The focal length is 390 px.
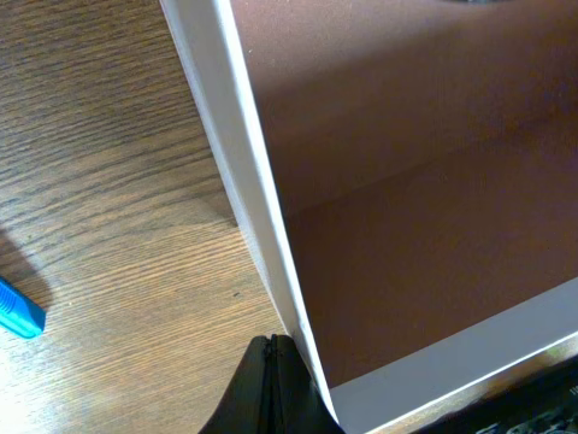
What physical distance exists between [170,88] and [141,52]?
0.014m

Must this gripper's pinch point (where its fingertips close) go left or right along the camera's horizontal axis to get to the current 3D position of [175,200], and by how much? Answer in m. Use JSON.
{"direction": "left", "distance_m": 0.039}

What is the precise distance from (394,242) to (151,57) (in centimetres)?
10.1

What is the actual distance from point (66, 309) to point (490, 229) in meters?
0.167

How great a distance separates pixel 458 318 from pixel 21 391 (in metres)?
0.190

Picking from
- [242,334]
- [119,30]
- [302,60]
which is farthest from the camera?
[242,334]

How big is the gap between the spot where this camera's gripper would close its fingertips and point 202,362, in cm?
12.9

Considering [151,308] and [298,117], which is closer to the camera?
[298,117]

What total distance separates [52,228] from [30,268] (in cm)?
2.0

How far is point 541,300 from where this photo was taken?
0.375 feet

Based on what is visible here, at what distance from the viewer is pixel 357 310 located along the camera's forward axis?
12.1cm

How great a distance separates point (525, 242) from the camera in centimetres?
13.0

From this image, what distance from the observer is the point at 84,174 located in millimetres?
131

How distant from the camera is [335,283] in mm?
130

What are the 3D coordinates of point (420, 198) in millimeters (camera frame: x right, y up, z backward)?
(52, 7, -156)

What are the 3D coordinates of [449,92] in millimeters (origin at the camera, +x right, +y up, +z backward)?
(65, 51, -161)

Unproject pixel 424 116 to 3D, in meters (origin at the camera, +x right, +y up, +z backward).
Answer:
(0.056, 0.041, -0.163)

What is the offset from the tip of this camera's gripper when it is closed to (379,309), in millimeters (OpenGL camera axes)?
(32, 6, -25)

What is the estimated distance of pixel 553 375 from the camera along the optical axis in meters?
0.404

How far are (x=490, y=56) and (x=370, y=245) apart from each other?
92 millimetres

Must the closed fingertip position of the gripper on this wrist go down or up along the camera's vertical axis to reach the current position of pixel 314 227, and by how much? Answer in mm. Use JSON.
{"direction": "up", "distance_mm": 30}

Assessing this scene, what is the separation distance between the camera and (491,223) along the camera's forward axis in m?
0.138

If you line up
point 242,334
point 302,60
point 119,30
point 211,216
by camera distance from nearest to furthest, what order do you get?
1. point 119,30
2. point 302,60
3. point 211,216
4. point 242,334

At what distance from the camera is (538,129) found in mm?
175

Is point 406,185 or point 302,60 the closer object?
point 302,60

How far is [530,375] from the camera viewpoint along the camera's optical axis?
1.277 ft

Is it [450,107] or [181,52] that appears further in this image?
[450,107]
